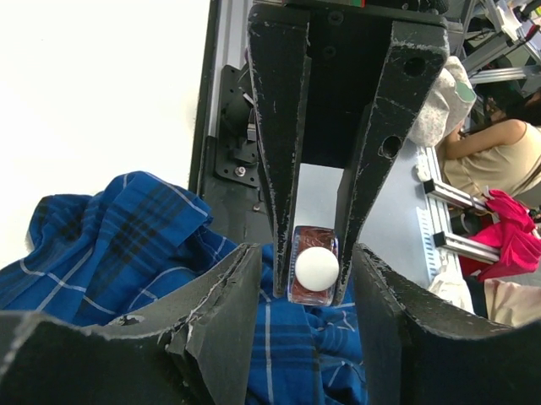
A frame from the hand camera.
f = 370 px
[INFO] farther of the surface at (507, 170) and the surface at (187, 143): the surface at (507, 170)
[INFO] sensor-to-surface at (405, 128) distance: 14.3 cm
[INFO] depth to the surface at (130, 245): 34.5 cm
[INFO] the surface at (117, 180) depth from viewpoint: 37.4 cm
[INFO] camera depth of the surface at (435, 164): 86.8 cm
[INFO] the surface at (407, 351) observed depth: 6.1 cm
